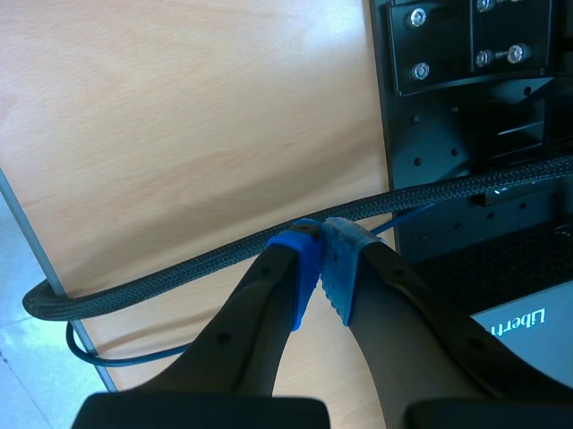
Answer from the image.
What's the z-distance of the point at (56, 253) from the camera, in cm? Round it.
22 centimetres from the camera.
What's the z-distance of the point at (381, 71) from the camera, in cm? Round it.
Maybe 23 centimetres.
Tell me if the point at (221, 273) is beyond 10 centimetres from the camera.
yes
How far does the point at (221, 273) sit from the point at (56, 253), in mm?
About 106 millimetres apart.
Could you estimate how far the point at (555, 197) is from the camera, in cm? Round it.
About 29 centimetres from the camera.
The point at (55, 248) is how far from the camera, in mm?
Depth: 223 millimetres.
